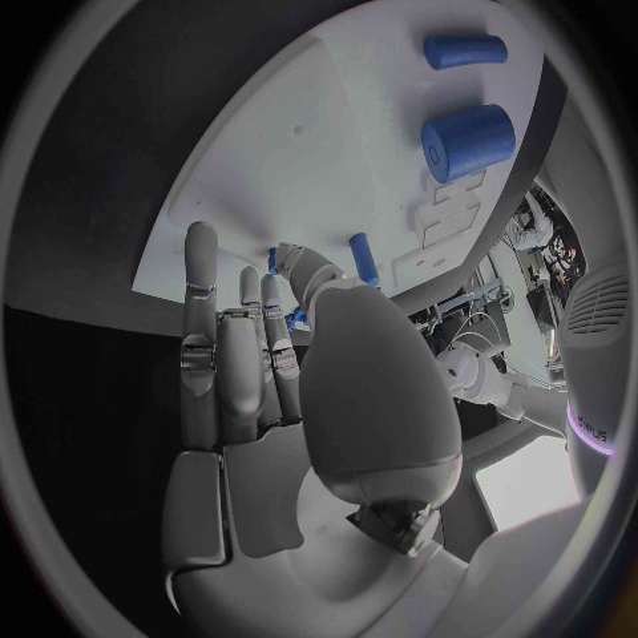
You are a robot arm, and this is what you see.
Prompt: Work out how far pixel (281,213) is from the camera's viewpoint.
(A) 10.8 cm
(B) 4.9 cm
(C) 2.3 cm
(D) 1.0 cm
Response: A

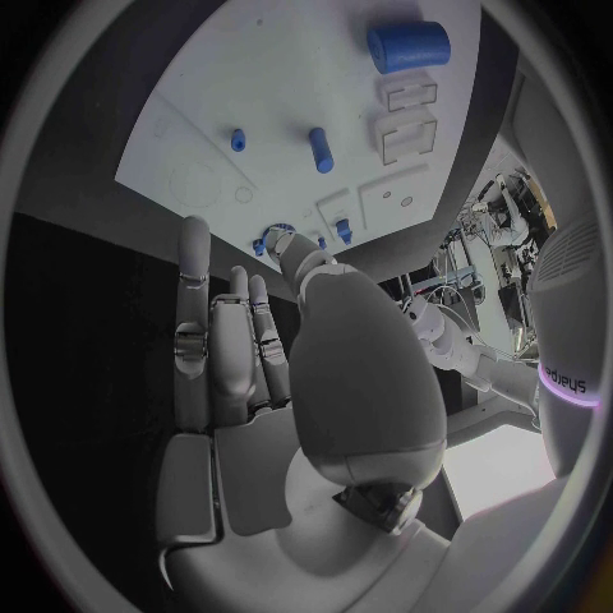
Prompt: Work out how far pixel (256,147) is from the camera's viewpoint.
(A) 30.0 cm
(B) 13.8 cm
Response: B

